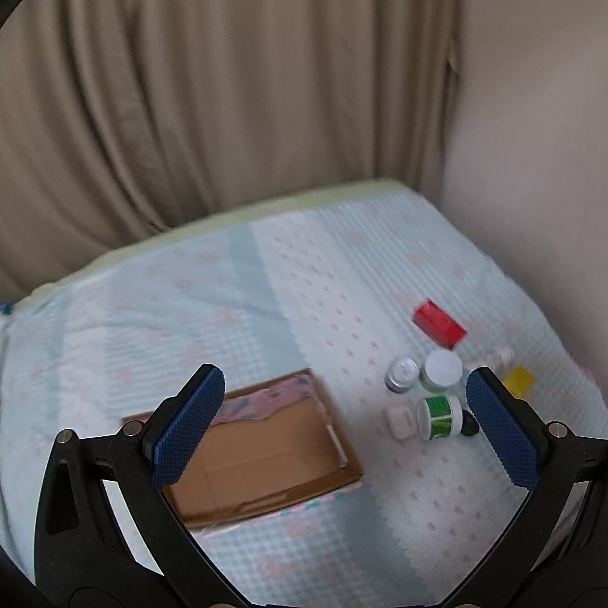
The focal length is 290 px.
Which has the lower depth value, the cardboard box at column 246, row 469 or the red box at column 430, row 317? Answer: cardboard box
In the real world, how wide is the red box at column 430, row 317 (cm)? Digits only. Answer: 6
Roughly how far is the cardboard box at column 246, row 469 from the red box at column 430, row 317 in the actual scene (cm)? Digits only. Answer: 43
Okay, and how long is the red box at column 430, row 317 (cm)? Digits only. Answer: 11
